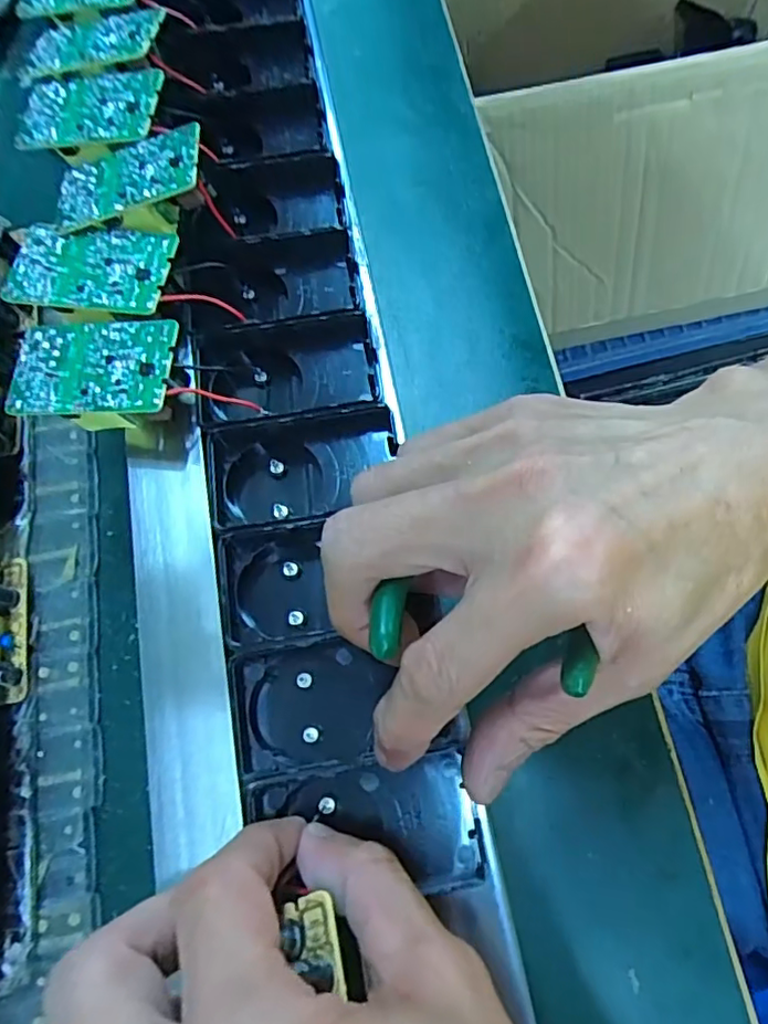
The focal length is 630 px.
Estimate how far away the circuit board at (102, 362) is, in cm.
23.2
